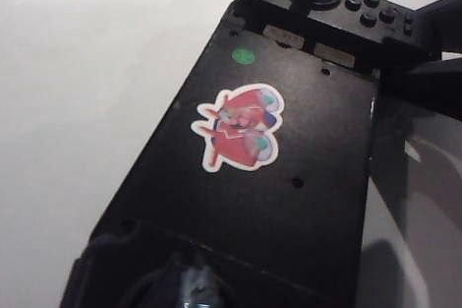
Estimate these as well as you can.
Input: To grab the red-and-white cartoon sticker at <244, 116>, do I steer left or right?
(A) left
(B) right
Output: B
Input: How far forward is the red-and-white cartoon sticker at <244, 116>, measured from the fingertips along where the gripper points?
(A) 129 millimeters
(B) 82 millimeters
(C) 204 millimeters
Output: B
